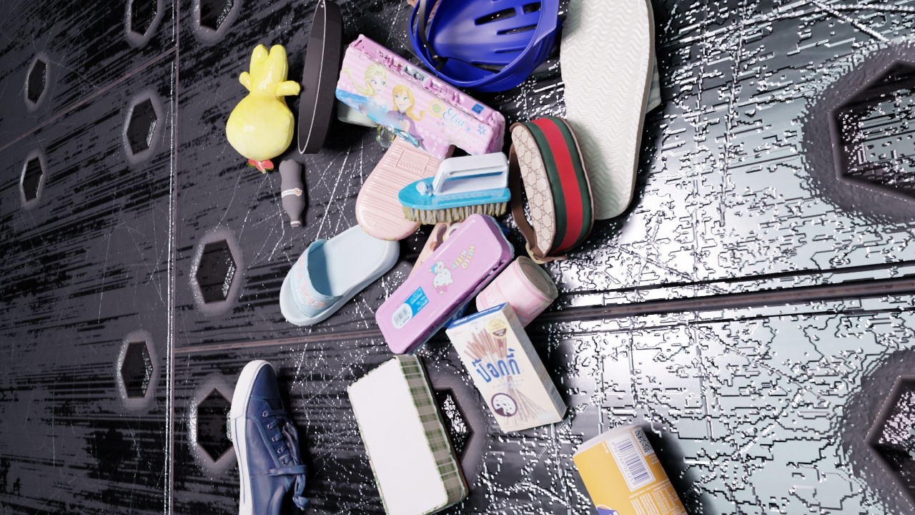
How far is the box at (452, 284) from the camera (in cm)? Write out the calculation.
Endpoints: (385, 339), (501, 228)
Physical size ~ 20.1 cm
Apparent size = sqrt((501 - 385)**2 + (339 - 228)**2) = 161 px
Focal length ~ 660 px
Depth = focal length * physical size / apparent size = 660 * 20.1 / 161 = 82.4 cm
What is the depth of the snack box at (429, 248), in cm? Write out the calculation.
Endpoints: (511, 245), (444, 325)
Physical size ~ 13.5 cm
Apparent size = sqrt((511 - 444)**2 + (325 - 245)**2) = 104 px
Depth = focal length * physical size / apparent size = 660 * 13.5 / 104 = 85.7 cm
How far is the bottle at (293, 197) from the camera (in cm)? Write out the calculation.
Endpoints: (289, 159), (295, 227)
Physical size ~ 11.1 cm
Apparent size = sqrt((295 - 289)**2 + (227 - 159)**2) = 68 px
Depth = focal length * physical size / apparent size = 660 * 11.1 / 68 = 107.7 cm
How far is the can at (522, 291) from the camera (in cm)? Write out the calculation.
Endpoints: (478, 311), (531, 260)
Physical size ~ 8.7 cm
Apparent size = sqrt((531 - 478)**2 + (311 - 260)**2) = 74 px
Depth = focal length * physical size / apparent size = 660 * 8.7 / 74 = 77.6 cm
